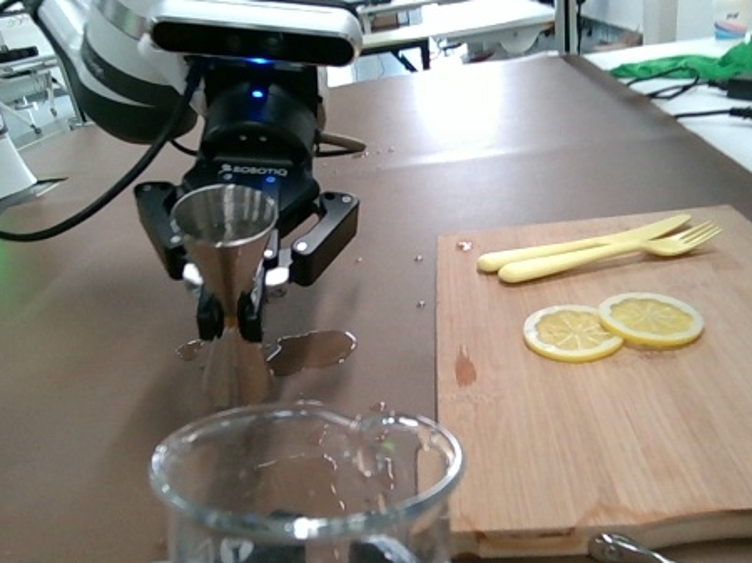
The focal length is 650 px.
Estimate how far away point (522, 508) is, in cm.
27.0
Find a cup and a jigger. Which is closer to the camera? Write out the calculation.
Cup: pixel (321, 538), depth ~ 10.5 cm
Jigger: pixel (224, 223), depth ~ 28.6 cm
Compare the depths: 10.5 < 28.6
Closer: cup
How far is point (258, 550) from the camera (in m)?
0.107
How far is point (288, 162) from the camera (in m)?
0.350
